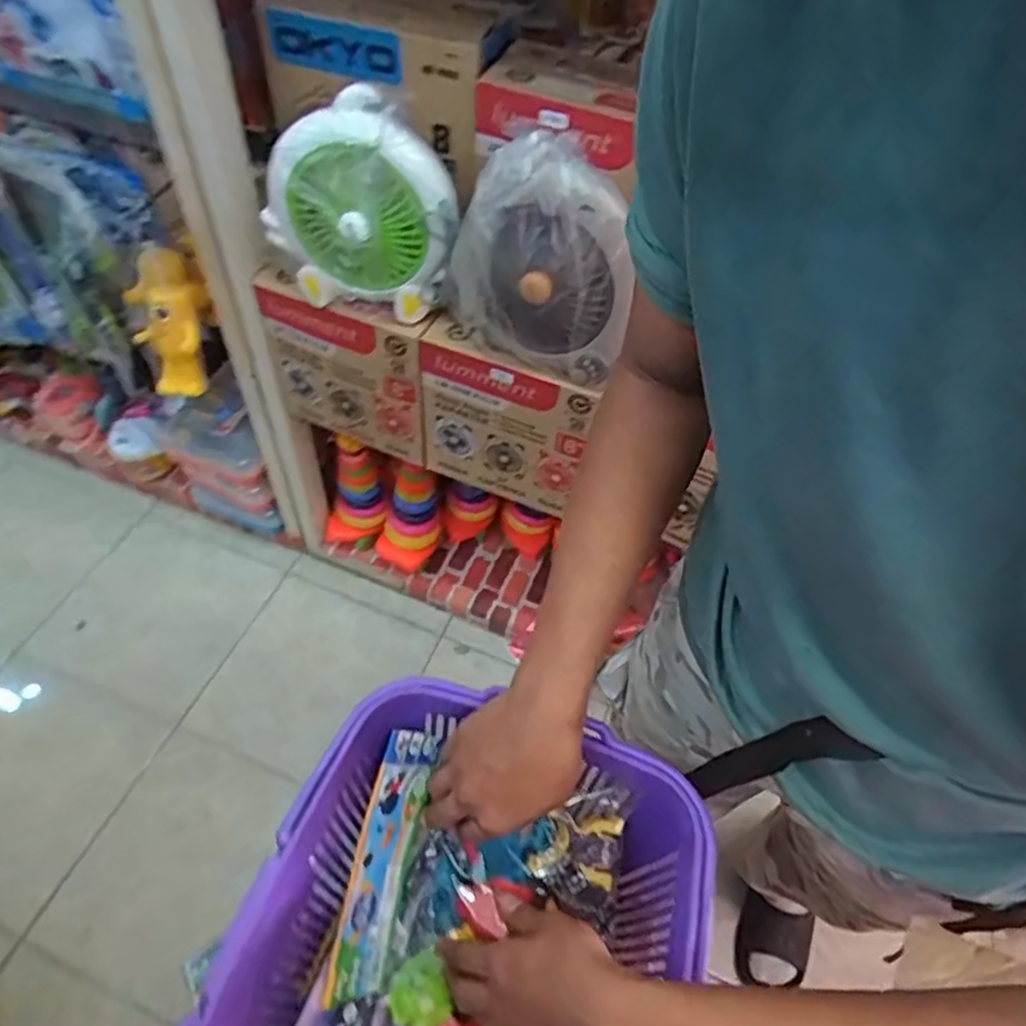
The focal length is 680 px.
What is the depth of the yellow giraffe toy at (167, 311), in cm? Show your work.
Edge pixels: (167, 247), (167, 396)
True size ≈ 25.3 cm
Apparent size = 396 − 247 = 149 px
Distance = focal length × true size ÷ apparent size = 680 × 25.3 ÷ 149 = 115.5 cm
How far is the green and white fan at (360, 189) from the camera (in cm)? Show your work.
Edge pixels: (361, 82), (361, 300)
True size ≈ 28.2 cm
Apparent size = 300 − 82 = 218 px
Distance = focal length × true size ÷ apparent size = 680 × 28.2 ÷ 218 = 88.0 cm
